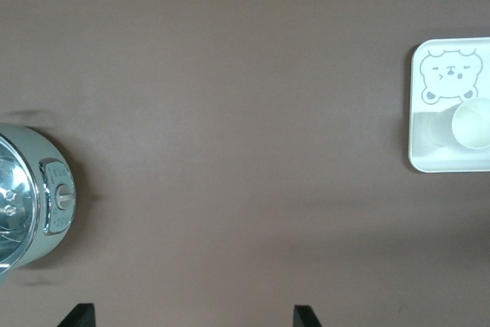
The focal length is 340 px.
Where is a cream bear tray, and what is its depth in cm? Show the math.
Location: (450, 68)
Endpoints: (449, 39), (449, 171)
Apparent size = 171 - 39 = 132 px
Actual size ~ 22.1 cm
Distance from the camera = focal length * actual size / apparent size = 340 * 22.1 / 132 = 56.9 cm
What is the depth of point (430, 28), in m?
0.564
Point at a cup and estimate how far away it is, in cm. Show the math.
Location: (460, 127)
Endpoints: (458, 104), (458, 146)
Apparent size = 146 - 104 = 42 px
Actual size ~ 6.1 cm
Distance from the camera = focal length * actual size / apparent size = 340 * 6.1 / 42 = 49.4 cm
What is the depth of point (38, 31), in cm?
58.9
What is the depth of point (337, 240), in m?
0.605
